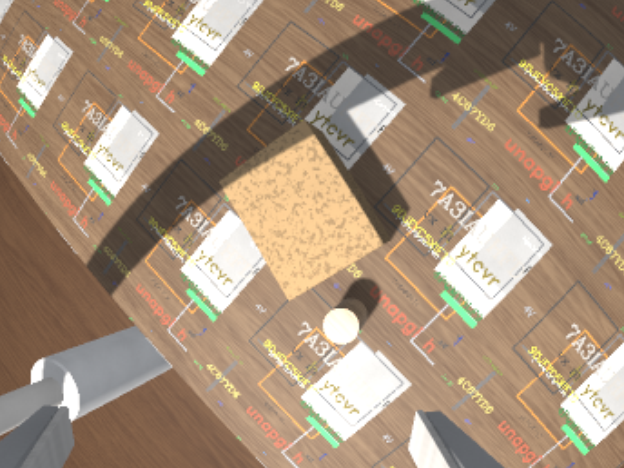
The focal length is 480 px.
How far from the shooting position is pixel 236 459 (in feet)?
4.481

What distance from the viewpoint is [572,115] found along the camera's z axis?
0.372 meters

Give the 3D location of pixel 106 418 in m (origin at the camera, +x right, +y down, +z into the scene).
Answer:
(-0.724, 0.660, 1.496)

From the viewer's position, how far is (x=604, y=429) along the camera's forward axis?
369mm

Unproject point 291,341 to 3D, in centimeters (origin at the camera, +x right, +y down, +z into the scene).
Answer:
(-1.9, 10.3, 44.6)

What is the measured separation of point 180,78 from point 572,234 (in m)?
0.406

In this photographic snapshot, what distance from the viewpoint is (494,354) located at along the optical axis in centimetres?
39.8

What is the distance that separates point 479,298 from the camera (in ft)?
1.313

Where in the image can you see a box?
[303, 209]

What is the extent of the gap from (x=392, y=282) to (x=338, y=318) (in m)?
0.067

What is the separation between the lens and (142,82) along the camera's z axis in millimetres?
477

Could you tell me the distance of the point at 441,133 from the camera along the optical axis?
403 mm

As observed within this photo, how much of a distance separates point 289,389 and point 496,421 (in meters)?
0.203

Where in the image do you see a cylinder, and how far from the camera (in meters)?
(345, 321), 0.383 meters

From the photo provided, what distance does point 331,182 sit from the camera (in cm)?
36.5
